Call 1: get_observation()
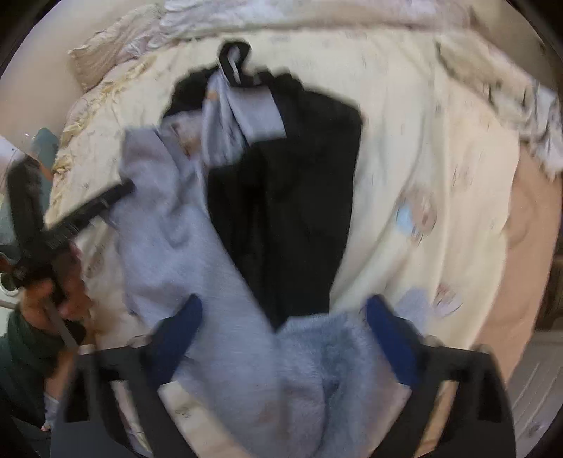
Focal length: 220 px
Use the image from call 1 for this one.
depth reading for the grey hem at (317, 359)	14.4 cm
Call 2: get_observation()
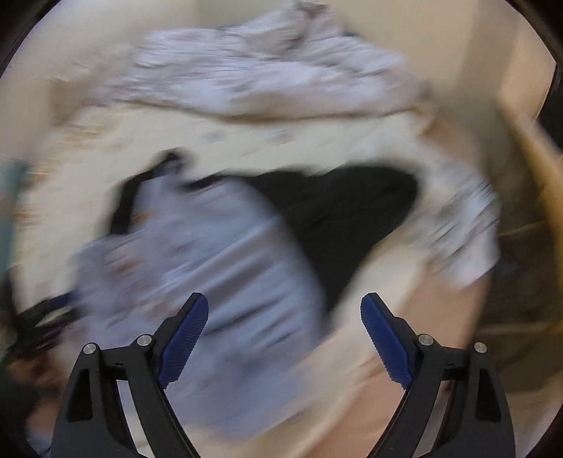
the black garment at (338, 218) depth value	28.6 cm
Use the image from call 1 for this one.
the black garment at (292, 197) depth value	17.6 cm
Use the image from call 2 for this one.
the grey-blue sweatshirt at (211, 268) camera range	29.3 cm
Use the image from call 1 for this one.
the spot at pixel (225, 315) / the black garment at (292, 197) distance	10.9 cm
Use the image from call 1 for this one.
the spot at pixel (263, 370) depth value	14.6 cm
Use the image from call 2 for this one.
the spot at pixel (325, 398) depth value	19.7 cm
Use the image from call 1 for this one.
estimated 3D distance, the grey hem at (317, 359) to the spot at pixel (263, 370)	4.2 cm
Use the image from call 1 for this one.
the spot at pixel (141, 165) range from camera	19.1 cm
